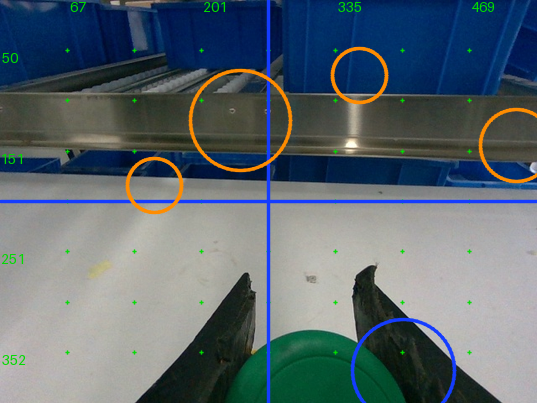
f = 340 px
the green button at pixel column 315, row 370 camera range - 0.069 m.
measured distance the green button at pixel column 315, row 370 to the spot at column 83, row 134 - 0.639 m.
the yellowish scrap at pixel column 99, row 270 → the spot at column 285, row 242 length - 0.269 m.
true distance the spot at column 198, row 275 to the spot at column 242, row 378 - 0.382 m.
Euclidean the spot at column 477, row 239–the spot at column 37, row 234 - 0.689 m.
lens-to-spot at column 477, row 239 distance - 0.501 m.
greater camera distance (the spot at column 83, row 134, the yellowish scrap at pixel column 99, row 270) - The spot at column 83, row 134.
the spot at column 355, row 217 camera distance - 0.548 m.
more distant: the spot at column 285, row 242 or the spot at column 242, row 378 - The spot at column 285, row 242.
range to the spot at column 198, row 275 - 0.460 m.
